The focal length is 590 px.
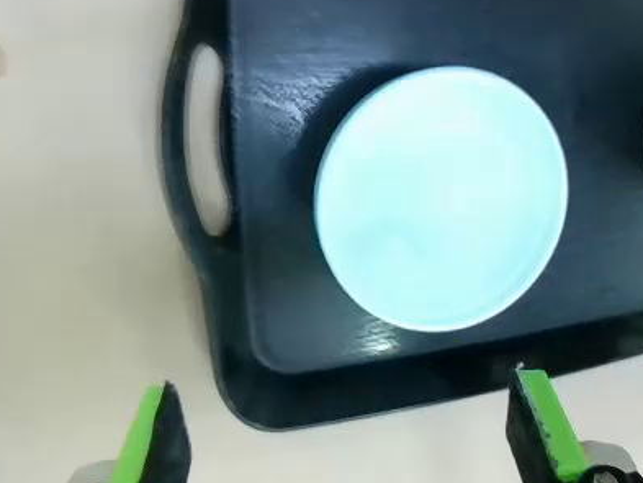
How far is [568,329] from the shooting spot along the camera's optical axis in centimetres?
33.5

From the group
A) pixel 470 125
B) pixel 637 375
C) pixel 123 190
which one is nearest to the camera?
pixel 470 125

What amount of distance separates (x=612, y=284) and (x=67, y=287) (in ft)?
1.019

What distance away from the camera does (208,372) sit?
30.2cm

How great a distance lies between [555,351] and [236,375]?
0.598 ft

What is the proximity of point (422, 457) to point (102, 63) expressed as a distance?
0.284 metres

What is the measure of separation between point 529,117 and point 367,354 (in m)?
0.151

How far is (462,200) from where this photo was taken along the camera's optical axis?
0.245 metres

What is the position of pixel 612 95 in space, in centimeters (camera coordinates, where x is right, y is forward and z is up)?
(16.4, 30.2, 8.3)

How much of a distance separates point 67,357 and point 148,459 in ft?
0.643

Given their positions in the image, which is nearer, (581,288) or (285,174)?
(285,174)

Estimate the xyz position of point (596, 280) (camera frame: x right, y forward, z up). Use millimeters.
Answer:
(165, 333, -25)

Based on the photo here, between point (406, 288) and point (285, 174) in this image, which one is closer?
point (406, 288)

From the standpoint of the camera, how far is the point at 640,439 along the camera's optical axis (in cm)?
39.1

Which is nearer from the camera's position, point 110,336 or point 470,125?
point 470,125

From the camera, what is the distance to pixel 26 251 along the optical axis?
26.7cm

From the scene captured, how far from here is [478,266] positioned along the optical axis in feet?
0.834

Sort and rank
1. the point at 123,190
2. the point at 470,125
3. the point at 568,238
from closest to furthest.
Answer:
the point at 470,125 < the point at 123,190 < the point at 568,238

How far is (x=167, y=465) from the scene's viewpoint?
0.122 metres

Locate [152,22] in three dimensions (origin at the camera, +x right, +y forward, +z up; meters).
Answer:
(-0.079, 0.252, 0.099)

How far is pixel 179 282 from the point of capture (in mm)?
287

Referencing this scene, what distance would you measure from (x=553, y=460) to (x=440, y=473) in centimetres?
27.2

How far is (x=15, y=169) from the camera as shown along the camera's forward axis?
256 mm
